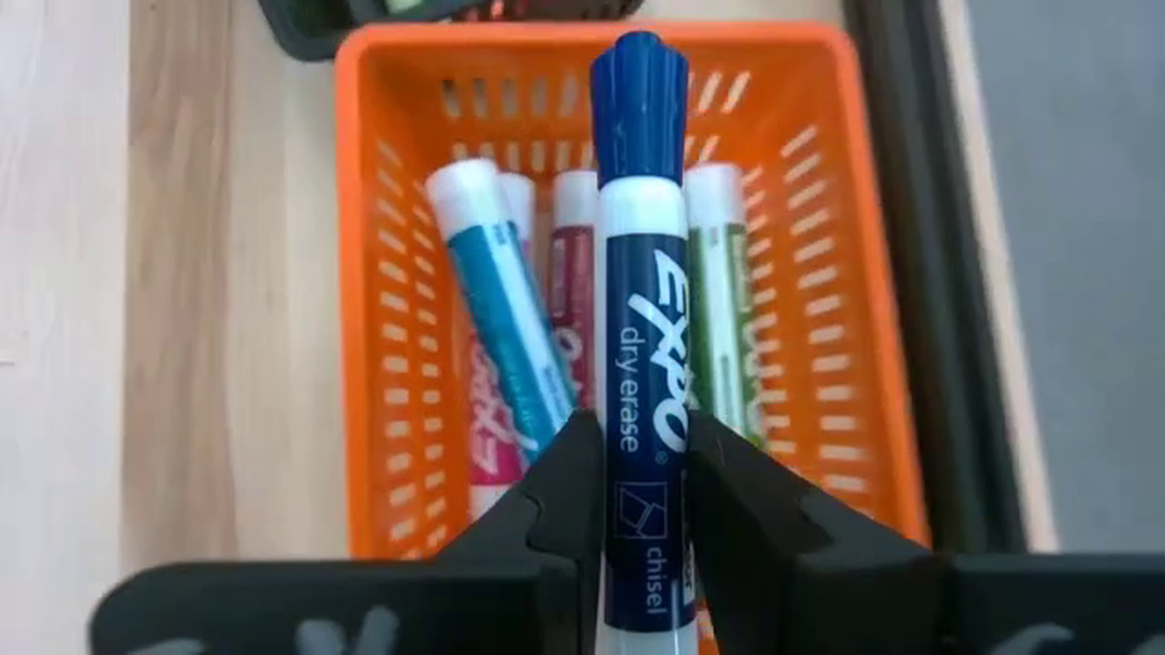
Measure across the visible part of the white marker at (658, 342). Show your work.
Physical size ≈ 1.3 cm
Edge pixels: (605, 343), (687, 342)
Size in pixels = sqrt((687 - 605)^2 + (343 - 342)^2) = 82 px
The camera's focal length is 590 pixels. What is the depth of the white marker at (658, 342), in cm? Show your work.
Distance = focal length * physical size / size in pixels = 590 * 1.3 / 82 = 9.4 cm
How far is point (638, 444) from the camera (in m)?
0.091
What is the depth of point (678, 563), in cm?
9.0
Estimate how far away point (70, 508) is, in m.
0.156
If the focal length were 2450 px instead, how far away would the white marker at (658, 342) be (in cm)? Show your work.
Distance = focal length * physical size / size in pixels = 2450 * 1.3 / 82 = 38.8 cm
